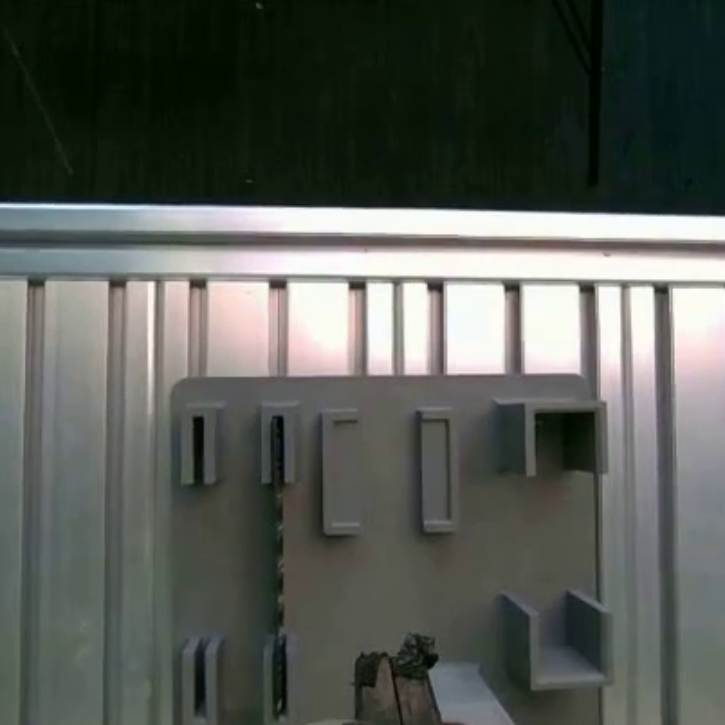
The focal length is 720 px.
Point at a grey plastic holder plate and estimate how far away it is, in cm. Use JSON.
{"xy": [440, 509], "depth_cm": 34.0}
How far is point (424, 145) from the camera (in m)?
1.175
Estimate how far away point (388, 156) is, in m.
1.169
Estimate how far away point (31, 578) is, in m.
0.340
